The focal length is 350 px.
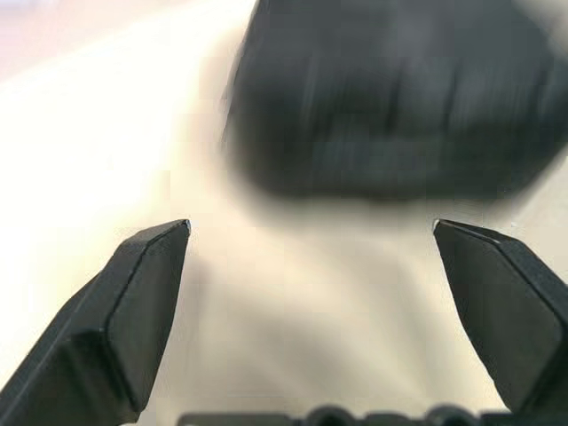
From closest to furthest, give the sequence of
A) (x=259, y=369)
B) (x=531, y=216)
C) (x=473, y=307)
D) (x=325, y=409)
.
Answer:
(x=325, y=409)
(x=473, y=307)
(x=259, y=369)
(x=531, y=216)

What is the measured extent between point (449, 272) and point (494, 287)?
0.87 inches

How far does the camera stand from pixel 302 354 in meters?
0.12

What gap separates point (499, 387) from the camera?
0.07 meters

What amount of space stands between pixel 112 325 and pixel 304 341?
7.4 cm

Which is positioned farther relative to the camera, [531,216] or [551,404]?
[531,216]

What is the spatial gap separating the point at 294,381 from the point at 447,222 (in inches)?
2.67

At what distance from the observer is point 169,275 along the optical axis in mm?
87

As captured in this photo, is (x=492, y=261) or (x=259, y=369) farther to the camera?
(x=259, y=369)

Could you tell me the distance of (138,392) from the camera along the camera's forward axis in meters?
0.07

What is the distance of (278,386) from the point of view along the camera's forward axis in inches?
4.31

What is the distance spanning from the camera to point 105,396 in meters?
0.06

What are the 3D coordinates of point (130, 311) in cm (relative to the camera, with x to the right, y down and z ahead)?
(-2.8, 1.8, 6.5)

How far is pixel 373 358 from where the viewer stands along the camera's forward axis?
112mm

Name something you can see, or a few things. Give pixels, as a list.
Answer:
- case (390, 98)

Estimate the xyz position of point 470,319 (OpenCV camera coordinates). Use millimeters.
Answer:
(46, 26, 85)

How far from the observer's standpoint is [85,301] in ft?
0.21
